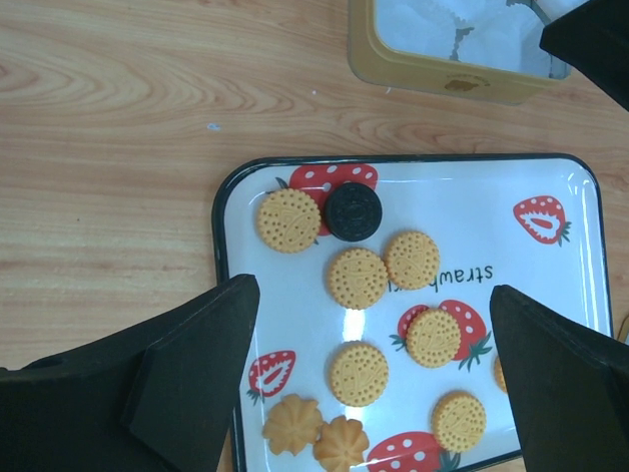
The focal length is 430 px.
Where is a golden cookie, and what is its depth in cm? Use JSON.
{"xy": [287, 213], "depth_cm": 31.9}
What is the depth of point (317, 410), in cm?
32.8
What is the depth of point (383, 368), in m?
0.34
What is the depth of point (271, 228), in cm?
31.5
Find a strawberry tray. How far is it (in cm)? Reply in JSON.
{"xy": [506, 210], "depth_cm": 39.6}
